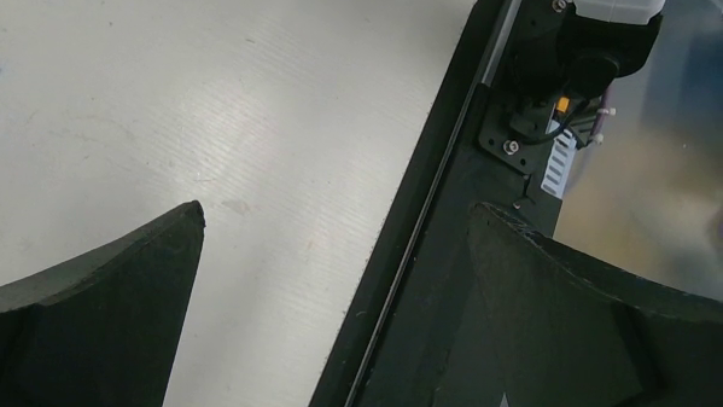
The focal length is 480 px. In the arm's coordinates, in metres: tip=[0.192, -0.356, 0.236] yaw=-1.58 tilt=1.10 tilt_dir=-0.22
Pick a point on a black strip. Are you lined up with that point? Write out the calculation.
Black strip: at (470, 59)
Spot straight below the gripper: (227, 228)
Gap right in the image: about 0.225 m
Gap up in the image: about 0.163 m
Image right, in the arm's axes = (cos(yaw), sin(yaw)) = (cos(-1.58), sin(-1.58)) = (-0.009, -1.000)
Image up, in the arm's axes = (-sin(yaw), cos(yaw)) = (1.000, -0.009)
Move = gap right * image right + gap up * image up = 0.225 * (-0.009, -1.000) + 0.163 * (1.000, -0.009) = (0.161, -0.226) m
Goal = tip + move = (0.192, -0.356) + (0.161, -0.226) = (0.353, -0.582) m
Distance to move = sqrt(0.161^2 + (-0.226)^2) = 0.277 m
Lined up (within 0.02 m)? 0.277 >= 0.02, so no
